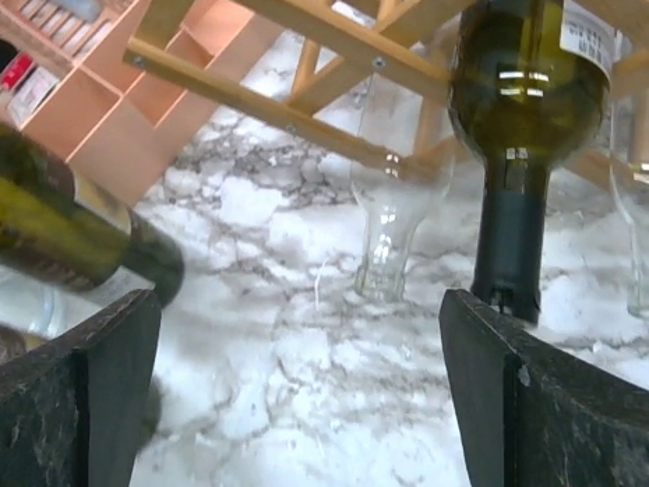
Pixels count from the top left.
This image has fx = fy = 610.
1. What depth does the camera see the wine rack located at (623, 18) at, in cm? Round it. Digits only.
25
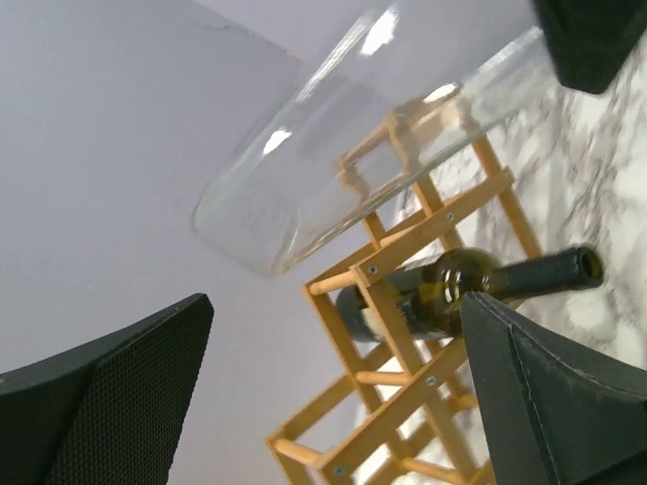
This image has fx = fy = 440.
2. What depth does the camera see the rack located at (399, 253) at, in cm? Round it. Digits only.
36
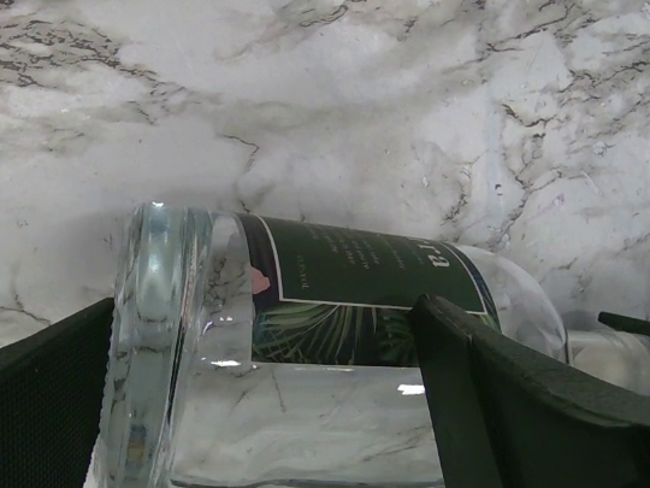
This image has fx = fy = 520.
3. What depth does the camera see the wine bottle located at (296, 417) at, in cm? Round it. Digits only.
14
